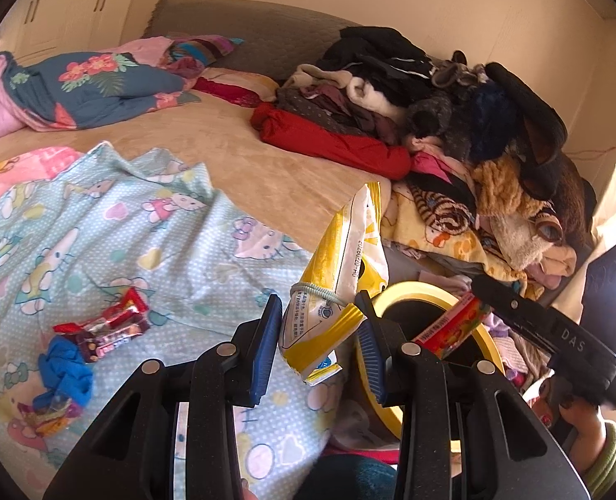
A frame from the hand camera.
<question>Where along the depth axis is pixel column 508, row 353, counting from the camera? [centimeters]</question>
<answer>Estimated at 47.3 cm.</answer>
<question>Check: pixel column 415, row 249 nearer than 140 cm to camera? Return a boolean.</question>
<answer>true</answer>
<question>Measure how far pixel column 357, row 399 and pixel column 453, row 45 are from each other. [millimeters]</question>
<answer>I get 1749 mm.</answer>
